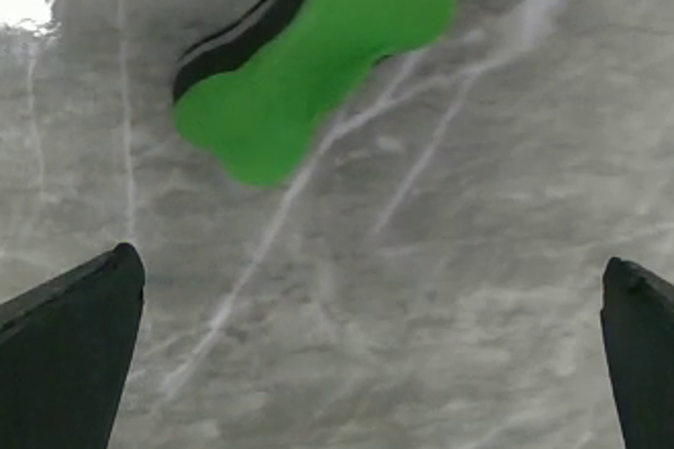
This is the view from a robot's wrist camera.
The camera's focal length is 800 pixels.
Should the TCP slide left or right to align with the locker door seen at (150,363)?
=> locker door not found
